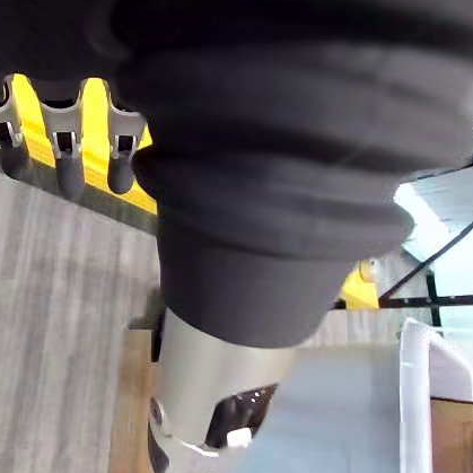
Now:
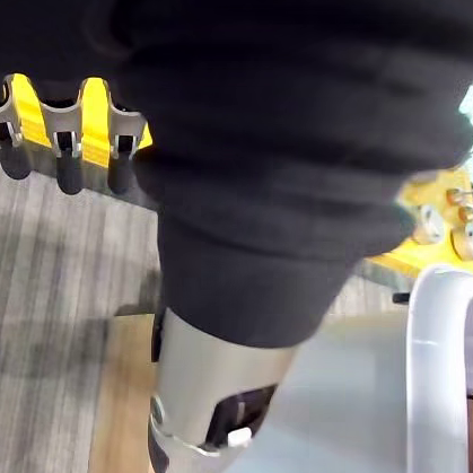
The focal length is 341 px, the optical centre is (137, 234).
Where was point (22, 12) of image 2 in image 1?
on the gripper
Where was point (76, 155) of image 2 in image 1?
on the gripper
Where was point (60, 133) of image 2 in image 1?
on the gripper
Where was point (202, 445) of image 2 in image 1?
on the gripper
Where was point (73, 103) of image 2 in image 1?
on the gripper
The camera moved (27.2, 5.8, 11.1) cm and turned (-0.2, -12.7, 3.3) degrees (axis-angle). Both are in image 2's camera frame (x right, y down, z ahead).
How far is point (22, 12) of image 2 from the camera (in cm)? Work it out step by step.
Same point in image 1: it moves with the camera, so can't triangulate
Estimated depth ≈ 6.3 cm
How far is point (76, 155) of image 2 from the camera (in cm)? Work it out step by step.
Same point in image 1: it moves with the camera, so can't triangulate
Estimated depth ≈ 17.4 cm
